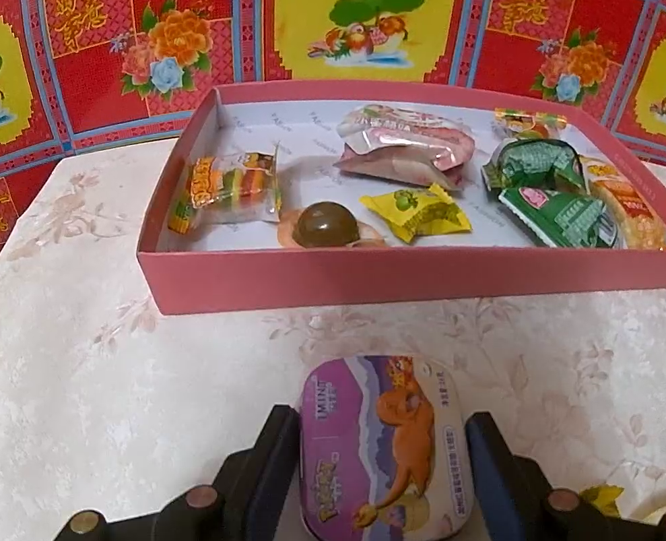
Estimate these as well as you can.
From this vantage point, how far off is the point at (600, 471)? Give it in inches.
4.3
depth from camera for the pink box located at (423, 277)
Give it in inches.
6.0
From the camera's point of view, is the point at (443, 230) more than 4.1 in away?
Yep
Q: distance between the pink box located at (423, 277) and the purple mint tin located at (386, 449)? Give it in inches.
2.8
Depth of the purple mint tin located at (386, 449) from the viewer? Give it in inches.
4.0
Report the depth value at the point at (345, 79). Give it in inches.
10.3
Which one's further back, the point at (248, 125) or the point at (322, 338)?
point at (248, 125)
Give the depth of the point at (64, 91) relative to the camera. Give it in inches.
9.0
